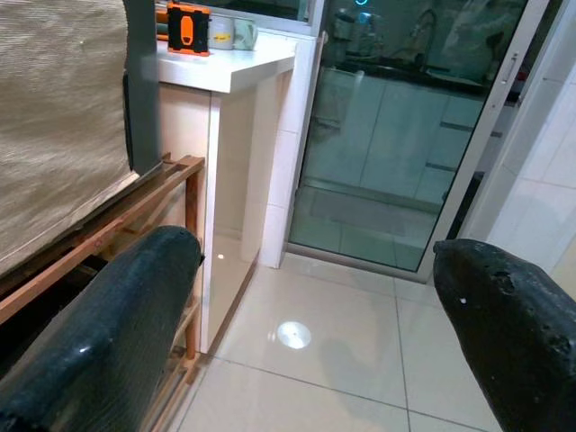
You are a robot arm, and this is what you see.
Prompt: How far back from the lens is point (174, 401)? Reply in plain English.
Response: Point (174, 401) appears at a camera distance of 841 mm.

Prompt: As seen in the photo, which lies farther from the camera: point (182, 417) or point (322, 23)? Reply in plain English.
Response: Between point (182, 417) and point (322, 23), the greater distance from the camera belongs to point (322, 23).

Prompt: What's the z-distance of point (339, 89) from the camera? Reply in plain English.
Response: The range from the camera to point (339, 89) is 1161 mm.

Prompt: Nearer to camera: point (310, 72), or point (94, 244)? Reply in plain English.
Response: Between point (310, 72) and point (94, 244), the lens is nearest to point (94, 244).

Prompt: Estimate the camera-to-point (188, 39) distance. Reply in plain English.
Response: Point (188, 39) lies at roughly 702 mm from the camera.

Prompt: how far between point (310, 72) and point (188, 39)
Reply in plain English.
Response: The Euclidean distance from point (310, 72) to point (188, 39) measures 435 mm.

